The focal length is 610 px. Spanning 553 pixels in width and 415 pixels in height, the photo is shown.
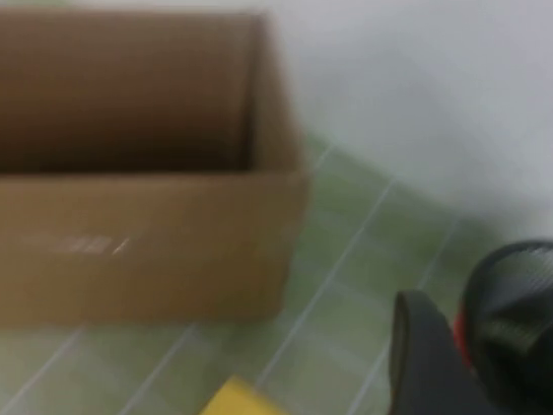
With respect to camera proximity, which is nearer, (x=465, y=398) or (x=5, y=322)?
(x=465, y=398)

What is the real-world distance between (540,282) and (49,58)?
25.0cm

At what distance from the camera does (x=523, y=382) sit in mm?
259

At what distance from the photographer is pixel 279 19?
39.0cm

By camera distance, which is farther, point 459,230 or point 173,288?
point 459,230

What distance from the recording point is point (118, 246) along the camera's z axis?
257 mm

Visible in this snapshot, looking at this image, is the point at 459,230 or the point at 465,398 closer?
the point at 465,398

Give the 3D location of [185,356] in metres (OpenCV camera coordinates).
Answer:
(-0.048, 0.078, 0.319)

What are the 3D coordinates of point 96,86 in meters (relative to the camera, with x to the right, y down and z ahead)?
(-0.092, -0.062, 0.314)

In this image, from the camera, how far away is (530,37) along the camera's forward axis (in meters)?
0.293

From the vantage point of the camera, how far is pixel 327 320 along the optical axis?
34.0 centimetres

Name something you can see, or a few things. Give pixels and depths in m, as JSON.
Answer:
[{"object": "holder", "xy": [537, 322], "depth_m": 0.265}]

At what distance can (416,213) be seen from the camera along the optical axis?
1.286 ft

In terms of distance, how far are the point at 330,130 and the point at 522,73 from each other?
0.142 m

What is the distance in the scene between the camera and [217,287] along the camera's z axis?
29.9 centimetres

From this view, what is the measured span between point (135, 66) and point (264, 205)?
11.8cm

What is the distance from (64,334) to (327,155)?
201 millimetres

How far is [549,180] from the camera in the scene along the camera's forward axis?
342 millimetres
